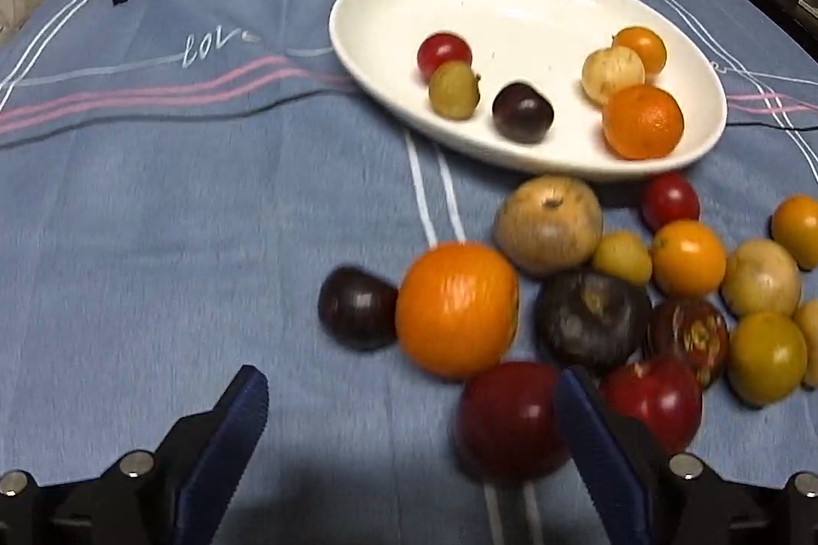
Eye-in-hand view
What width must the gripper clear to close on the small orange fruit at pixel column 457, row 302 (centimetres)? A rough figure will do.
4
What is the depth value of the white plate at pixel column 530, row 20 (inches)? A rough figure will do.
13
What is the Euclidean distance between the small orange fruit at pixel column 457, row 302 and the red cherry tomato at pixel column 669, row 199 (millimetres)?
126
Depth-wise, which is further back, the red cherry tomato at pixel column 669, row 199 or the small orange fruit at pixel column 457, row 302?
red cherry tomato
